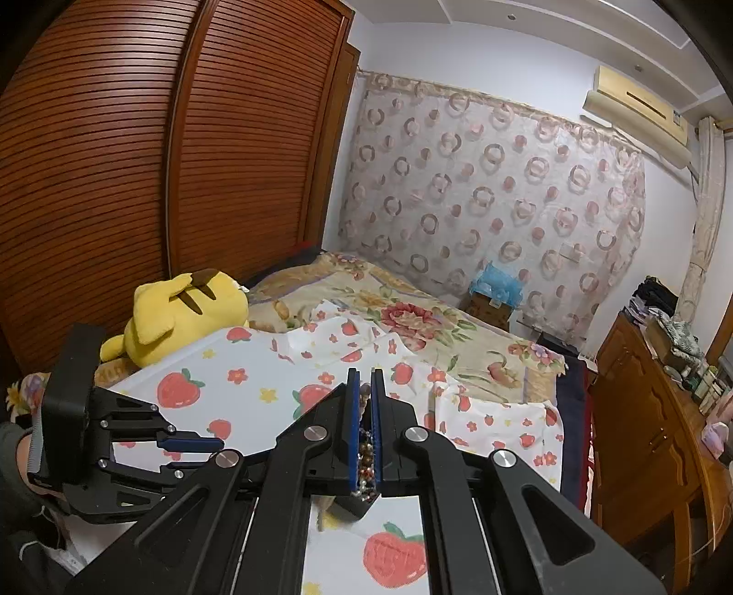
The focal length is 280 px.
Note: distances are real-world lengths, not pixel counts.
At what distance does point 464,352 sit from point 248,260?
99.1 centimetres

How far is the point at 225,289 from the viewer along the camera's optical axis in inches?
29.25

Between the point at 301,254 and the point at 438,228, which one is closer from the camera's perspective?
the point at 301,254

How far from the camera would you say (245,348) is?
47.7 cm

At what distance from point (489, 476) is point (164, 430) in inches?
9.33

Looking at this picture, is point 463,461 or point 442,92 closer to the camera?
point 463,461

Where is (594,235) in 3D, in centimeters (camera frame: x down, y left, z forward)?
(-49.9, -155.6, 139.4)

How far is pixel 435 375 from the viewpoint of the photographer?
0.88 metres

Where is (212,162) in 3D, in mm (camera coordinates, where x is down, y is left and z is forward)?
(-500, 522, 769)

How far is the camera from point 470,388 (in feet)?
2.94

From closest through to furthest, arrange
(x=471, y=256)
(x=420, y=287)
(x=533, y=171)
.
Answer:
(x=533, y=171), (x=471, y=256), (x=420, y=287)

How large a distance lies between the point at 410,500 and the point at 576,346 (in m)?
2.07

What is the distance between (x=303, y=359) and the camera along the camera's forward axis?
0.83m

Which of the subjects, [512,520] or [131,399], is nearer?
[512,520]

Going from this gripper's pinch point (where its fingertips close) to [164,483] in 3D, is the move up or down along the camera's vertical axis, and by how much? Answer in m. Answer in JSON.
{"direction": "down", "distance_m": 0.087}

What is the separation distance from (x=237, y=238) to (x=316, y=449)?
113.3 cm

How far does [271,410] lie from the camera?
14.86 inches

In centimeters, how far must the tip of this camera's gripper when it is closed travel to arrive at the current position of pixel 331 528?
24.4

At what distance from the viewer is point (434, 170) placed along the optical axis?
1837mm

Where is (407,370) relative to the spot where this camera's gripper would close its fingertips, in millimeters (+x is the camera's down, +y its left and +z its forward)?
(162, -133, 758)

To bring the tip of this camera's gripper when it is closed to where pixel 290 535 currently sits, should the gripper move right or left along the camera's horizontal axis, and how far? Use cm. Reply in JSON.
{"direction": "left", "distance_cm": 1.7}

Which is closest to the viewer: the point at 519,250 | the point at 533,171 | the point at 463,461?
the point at 463,461

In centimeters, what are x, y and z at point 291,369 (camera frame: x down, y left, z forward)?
(10.2, 12.4, 45.8)

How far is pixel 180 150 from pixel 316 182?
754 millimetres

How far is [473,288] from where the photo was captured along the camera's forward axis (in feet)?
6.29

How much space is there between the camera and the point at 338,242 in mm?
2473

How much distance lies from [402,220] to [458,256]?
0.51 m
